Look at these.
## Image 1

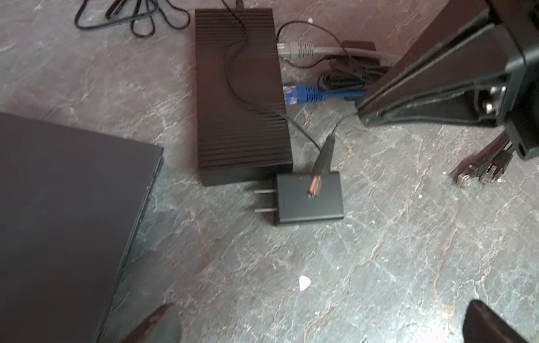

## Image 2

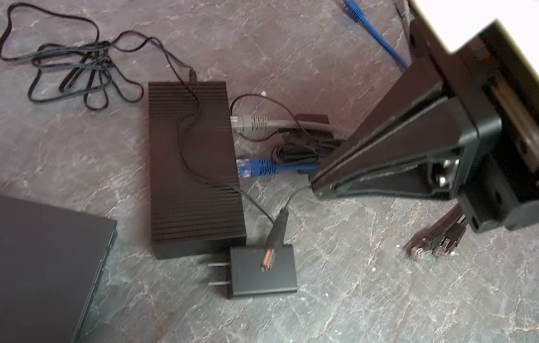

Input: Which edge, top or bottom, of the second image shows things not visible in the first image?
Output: Top.
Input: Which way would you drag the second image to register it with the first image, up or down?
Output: Up.
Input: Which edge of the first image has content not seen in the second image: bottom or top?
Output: Bottom.
